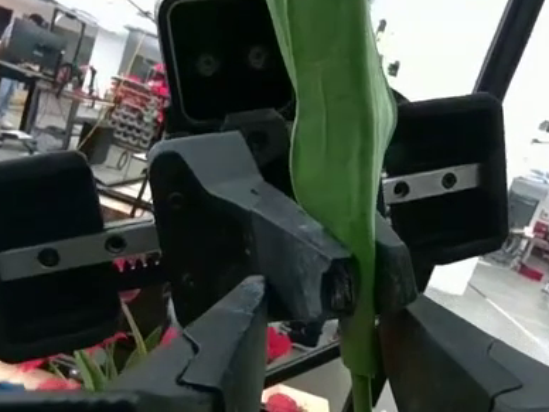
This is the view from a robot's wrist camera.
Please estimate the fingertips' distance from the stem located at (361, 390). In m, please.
0.021 meters
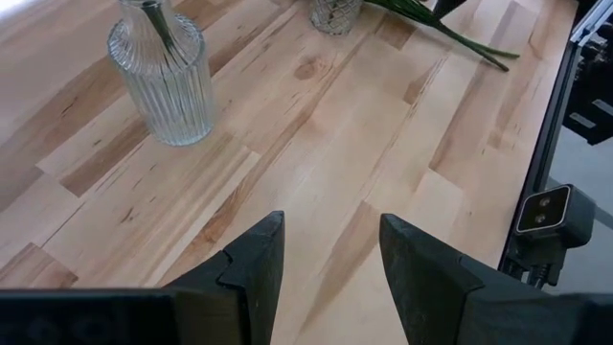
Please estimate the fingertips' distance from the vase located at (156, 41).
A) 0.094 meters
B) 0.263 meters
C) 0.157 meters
C) 0.157 meters
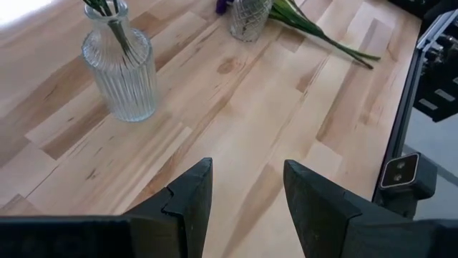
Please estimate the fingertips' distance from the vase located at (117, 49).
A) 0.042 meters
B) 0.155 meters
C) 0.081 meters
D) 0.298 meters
B) 0.155 meters
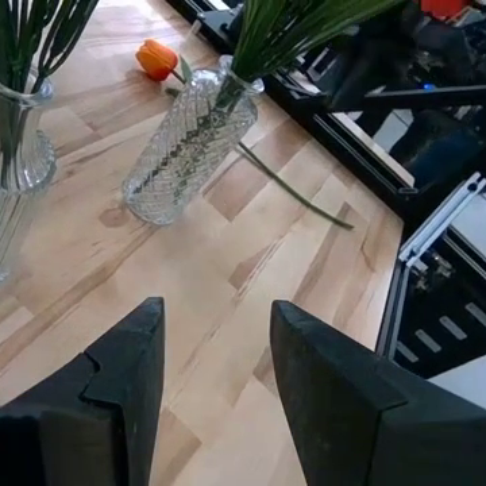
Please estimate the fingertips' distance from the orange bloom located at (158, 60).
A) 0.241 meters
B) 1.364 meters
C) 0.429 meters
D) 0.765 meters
C) 0.429 meters
